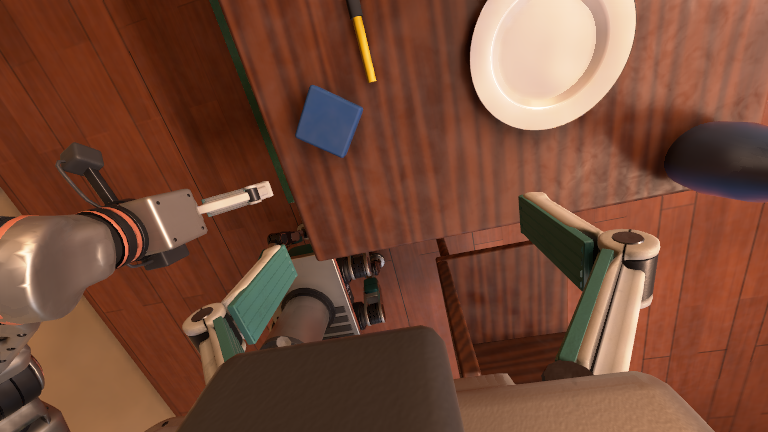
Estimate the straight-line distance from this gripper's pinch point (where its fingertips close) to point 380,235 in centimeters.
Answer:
44.9

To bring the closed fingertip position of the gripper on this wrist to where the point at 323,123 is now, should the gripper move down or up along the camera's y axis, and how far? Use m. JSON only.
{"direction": "up", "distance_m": 0.183}

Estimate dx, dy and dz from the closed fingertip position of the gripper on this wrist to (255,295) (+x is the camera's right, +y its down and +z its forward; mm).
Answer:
(-75, 27, -32)

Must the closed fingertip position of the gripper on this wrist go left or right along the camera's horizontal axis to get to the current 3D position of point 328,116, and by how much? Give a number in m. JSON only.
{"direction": "left", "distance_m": 0.110}

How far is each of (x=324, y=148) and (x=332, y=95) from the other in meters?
0.094

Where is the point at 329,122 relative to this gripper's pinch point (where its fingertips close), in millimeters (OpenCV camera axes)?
(-109, -184, 330)

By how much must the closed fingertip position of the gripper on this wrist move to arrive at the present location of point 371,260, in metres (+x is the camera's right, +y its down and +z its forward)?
(-0.078, 0.231, 1.337)

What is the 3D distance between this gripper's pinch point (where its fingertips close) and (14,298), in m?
0.265

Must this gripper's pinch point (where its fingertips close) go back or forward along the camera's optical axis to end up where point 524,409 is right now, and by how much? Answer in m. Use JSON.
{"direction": "back", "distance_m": 0.130}

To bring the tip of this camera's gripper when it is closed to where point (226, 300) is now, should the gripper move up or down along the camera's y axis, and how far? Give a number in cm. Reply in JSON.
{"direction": "down", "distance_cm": 2.6}

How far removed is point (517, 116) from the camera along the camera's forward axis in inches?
19.57

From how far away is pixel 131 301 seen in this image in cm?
176.0

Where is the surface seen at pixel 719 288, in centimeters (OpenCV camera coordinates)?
(181.2, 39.2, 148.4)

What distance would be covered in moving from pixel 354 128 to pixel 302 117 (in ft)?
0.316

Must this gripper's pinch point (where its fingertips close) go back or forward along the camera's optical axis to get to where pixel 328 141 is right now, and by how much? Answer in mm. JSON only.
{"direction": "forward", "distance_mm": 343}

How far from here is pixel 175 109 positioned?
4.276 feet

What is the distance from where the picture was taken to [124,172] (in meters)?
1.436

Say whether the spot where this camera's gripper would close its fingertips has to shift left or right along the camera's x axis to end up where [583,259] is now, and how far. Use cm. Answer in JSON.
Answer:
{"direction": "right", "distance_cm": 6.8}

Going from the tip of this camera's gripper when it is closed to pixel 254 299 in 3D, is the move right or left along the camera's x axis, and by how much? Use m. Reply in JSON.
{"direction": "left", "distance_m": 0.075}

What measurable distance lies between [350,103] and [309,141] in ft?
0.342
